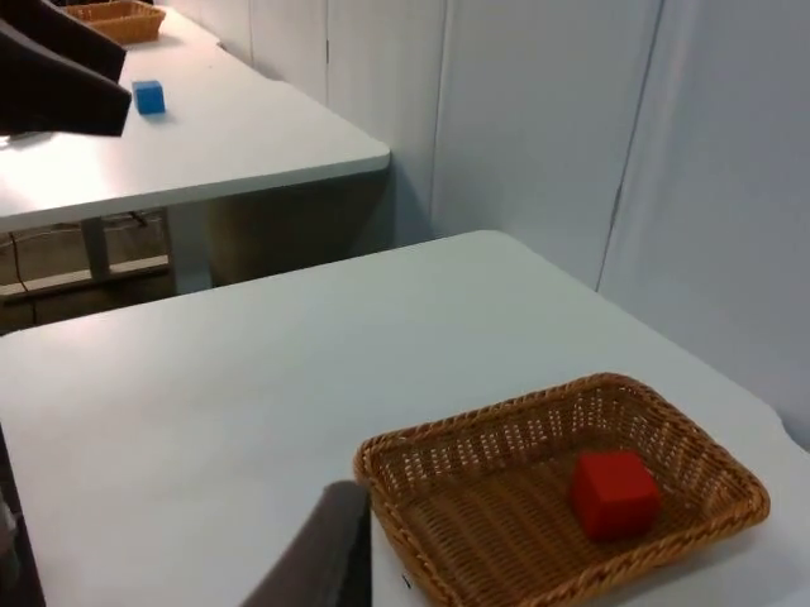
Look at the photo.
### If some code reports x(the blue block near column 147, row 91) > x(the red cube near column 614, row 492) for this photo, which way across the image, right or left, does its x-axis run?
Left.

### Would a stick that only spans the distance from the camera to the red cube near column 614, row 492 be long enough to touch the blue block near column 147, row 91 from the camera?
No.

### If a printer prints this photo starting from its bottom edge, which of the red cube near column 614, row 492 or the blue block near column 147, row 91 gets printed first?
The red cube.

### Would taping a card over the left half of the image leave the red cube near column 614, row 492 mostly uncovered?
Yes.

### A gripper starting at the camera moves straight at a fixed speed. Which of the red cube near column 614, row 492 or the blue block near column 147, row 91 takes less time to reach?
The red cube.

